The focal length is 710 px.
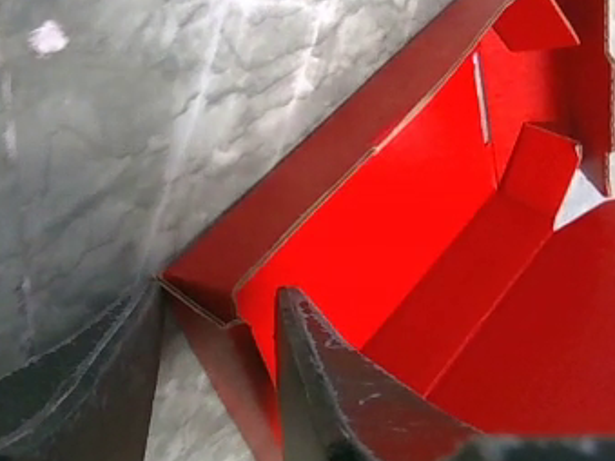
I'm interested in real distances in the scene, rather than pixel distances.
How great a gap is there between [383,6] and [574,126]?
0.302 ft

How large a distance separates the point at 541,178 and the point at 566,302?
49 mm

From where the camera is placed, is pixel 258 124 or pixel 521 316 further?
pixel 521 316

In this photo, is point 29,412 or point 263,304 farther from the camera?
point 263,304

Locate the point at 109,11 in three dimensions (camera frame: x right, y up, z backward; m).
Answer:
(-0.036, 0.039, -0.124)

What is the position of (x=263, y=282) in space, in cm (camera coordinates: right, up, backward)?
(-1.1, -1.3, -17.6)

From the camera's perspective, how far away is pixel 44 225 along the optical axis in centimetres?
12.7

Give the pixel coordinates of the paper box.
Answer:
[532,280]

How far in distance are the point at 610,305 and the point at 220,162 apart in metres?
0.125

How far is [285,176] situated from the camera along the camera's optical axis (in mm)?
162

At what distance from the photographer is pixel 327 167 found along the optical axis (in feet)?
0.524

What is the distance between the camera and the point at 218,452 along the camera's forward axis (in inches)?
7.26

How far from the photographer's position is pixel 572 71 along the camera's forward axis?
227 mm

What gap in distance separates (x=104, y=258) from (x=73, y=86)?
0.035 m

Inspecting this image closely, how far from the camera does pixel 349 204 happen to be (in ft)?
0.637

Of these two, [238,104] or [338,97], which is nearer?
[238,104]

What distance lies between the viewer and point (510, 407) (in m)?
0.198

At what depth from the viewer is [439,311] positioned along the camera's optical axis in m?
0.225
